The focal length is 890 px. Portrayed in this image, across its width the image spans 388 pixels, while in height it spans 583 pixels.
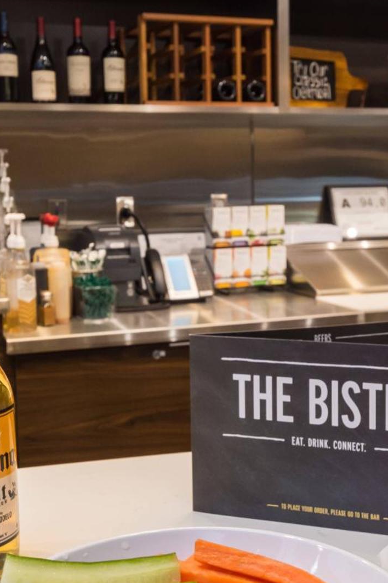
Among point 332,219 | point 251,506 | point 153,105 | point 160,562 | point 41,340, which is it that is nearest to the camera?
point 160,562

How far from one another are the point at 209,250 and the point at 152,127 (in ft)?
1.87

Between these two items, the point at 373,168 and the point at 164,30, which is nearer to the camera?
the point at 164,30

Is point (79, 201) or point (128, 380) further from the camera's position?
point (79, 201)

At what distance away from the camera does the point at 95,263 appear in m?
2.97

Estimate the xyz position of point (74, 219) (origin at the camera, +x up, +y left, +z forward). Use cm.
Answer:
(28, 46, 348)

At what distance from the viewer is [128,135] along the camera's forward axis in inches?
139

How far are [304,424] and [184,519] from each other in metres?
0.20

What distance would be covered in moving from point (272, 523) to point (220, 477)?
9 centimetres

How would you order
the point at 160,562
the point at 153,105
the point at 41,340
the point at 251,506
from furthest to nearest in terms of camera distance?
the point at 153,105 → the point at 41,340 → the point at 251,506 → the point at 160,562

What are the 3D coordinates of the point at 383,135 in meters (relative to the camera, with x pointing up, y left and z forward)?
(0.67, -0.82, 3.89)

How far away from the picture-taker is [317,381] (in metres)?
1.06

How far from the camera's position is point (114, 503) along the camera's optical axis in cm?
118

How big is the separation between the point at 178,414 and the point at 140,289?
0.54m

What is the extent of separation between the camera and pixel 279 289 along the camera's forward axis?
3.47 meters

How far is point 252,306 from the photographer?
10.2 feet

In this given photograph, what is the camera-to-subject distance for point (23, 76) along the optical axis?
134 inches

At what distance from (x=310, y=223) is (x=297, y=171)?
0.23m

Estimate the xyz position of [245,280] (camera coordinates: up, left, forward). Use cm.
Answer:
(4, -19, 337)

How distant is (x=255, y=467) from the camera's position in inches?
43.4

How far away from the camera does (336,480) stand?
3.50ft

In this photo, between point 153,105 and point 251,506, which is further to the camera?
point 153,105

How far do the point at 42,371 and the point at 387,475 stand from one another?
5.67ft
